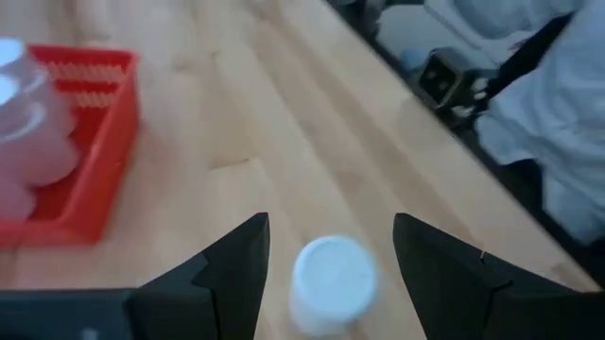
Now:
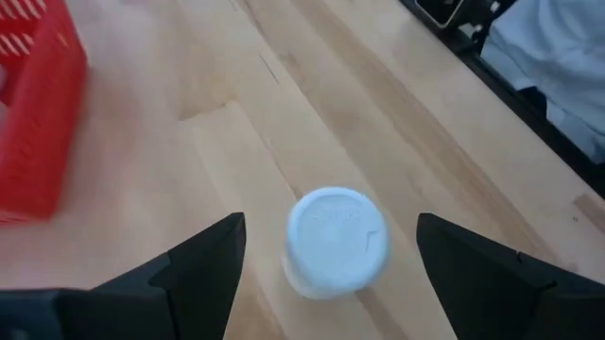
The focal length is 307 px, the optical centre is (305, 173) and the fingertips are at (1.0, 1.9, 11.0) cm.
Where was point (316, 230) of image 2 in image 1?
[319, 269]
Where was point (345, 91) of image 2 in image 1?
[352, 156]
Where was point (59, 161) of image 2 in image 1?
[109, 196]
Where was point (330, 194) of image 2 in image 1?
[333, 241]
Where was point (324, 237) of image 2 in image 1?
[325, 275]
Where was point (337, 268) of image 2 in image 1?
[333, 301]
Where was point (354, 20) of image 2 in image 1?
[363, 96]
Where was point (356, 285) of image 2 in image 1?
[349, 315]
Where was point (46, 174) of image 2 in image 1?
[101, 206]
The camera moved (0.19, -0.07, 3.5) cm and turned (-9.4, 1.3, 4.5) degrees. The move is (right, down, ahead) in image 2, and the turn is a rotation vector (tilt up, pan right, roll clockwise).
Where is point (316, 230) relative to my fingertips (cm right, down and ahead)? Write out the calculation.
In image 1: (319, 269)
Lens distortion: small
With the camera's turn undone = (319, 269) rotated by (9.4, -1.3, -4.5) degrees = (317, 215)
Parallax in y = 215 − 230 = -15 px
Pixels from centre = 215 − 173 = 42 px
Depth = (focal length × move down − pixels from centre × move ahead) / parallax = (307 × (-0.07) − 42 × 3.5) / (-15) = (-21.49 − 147) / (-15) = -168.49 / (-15) = 11.2 cm
Right of the camera = (x − centre x) × depth / focal length = (316 − 305) × 11.2 / 307 = 0.4 cm
Down from the camera = (y − centre y) × depth / focal length = (230 − 173) × 11.2 / 307 = 2.1 cm
Offset = (right, down, depth) − fingertips = (0.4, 2.1, 11.2) − (1.0, 1.9, 11.0) = (-0.6, 0.2, 0.2) cm
Between the fingers? yes
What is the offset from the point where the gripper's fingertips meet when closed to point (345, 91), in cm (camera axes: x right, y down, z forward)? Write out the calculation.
In image 1: (352, 156)
Lens distortion: small
With the camera's turn undone = (352, 156) rotated by (9.4, -1.3, -4.5) degrees = (342, 101)
Parallax in y = 101 − 91 = 10 px
Pixels from centre = 101 − 173 = -72 px
Depth = (focal length × move down − pixels from centre × move ahead) / parallax = (307 × (-0.07) − (-72) × 3.5) / 10 = (-21.49 − (-252)) / 10 = 230.51 / 10 = 23.1 cm
Right of the camera = (x − centre x) × depth / focal length = (345 − 305) × 23.1 / 307 = 3.0 cm
Down from the camera = (y − centre y) × depth / focal length = (91 − 173) × 23.1 / 307 = -6.2 cm
Offset = (right, down, depth) − fingertips = (3.0, -6.2, 23.1) − (1.0, 1.9, 11.0) = (2.0, -8.1, 12.1) cm
Between the fingers? no
